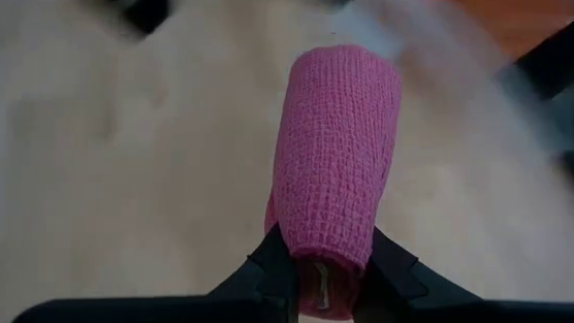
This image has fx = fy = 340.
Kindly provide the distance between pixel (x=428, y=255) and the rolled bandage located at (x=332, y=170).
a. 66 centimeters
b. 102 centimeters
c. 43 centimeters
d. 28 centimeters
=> d
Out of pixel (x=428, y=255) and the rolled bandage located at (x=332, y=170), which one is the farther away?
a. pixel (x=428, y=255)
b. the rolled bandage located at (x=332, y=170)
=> a
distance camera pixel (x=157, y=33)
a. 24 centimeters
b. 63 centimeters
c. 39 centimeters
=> c
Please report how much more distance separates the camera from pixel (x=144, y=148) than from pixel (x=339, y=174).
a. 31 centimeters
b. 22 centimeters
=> b
